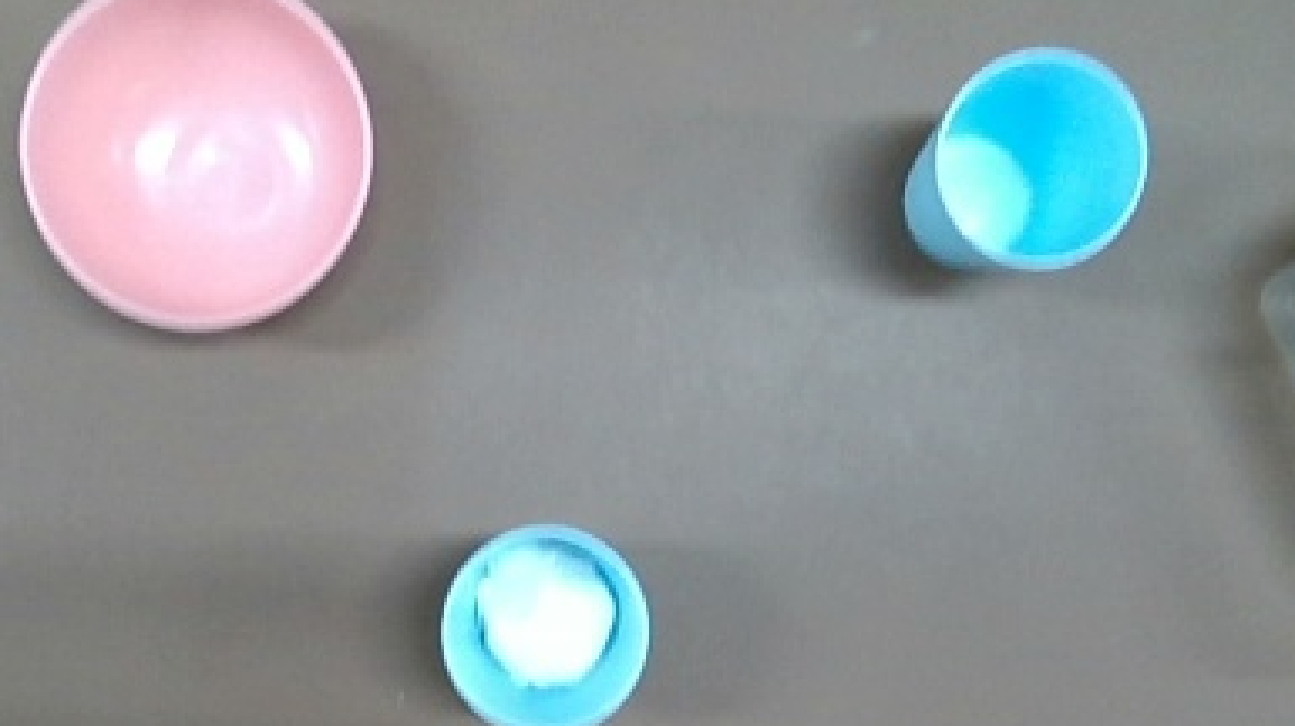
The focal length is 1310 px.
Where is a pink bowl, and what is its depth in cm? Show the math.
Position in the image: (196, 132)
Edges: (21, 147), (371, 147)
Span in the image = 371 - 21 = 350 px
Physical span ≈ 13.1 cm
Depth = focal length · physical span / span in the image = 1310 · 13.1 / 350 = 49.0 cm
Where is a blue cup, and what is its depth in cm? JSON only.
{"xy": [1027, 179], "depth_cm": 53.0}
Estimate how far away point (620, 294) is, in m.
0.545
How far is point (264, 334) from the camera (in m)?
0.546
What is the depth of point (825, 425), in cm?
54.9
